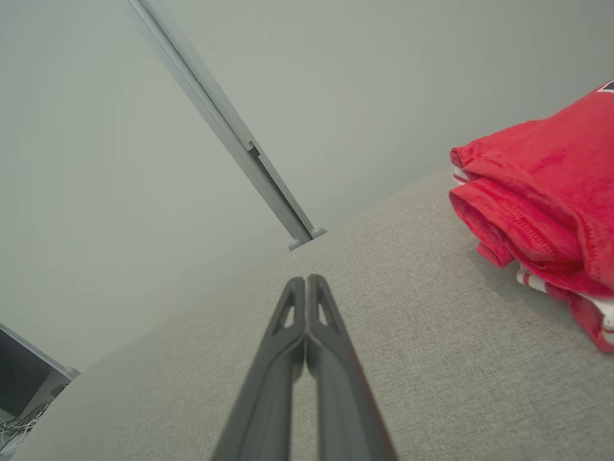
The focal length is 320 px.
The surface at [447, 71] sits 26.1 inches from the camera.
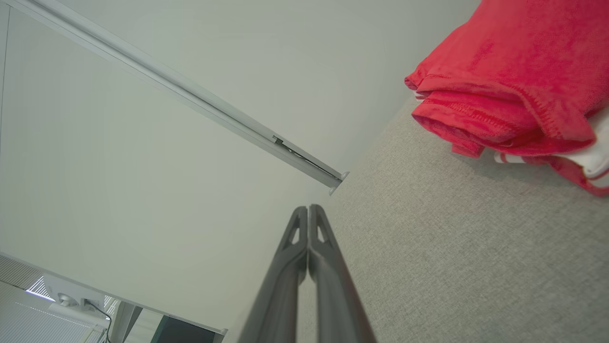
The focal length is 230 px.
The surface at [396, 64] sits 25.3 inches from the camera.
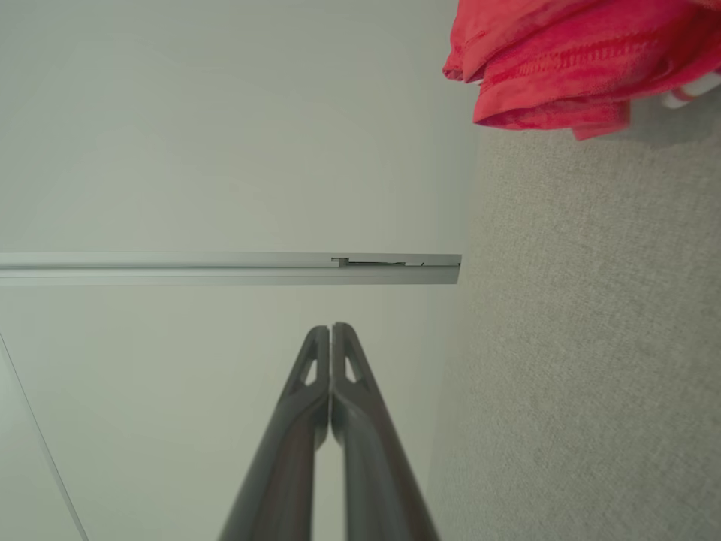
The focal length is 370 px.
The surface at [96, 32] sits 22.8 inches from the camera.
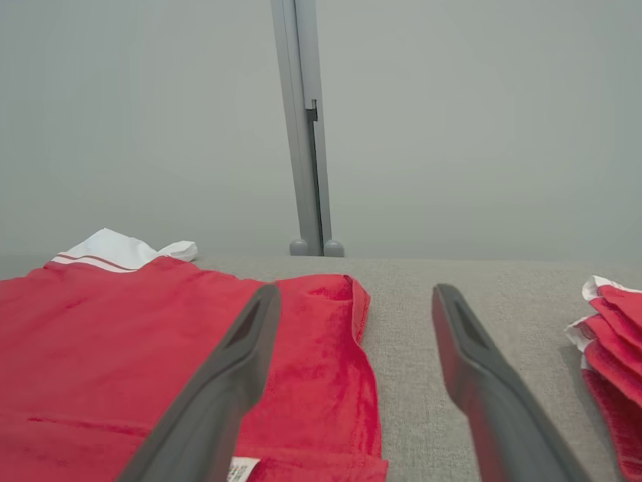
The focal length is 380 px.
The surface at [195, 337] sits 11.3 inches from the camera.
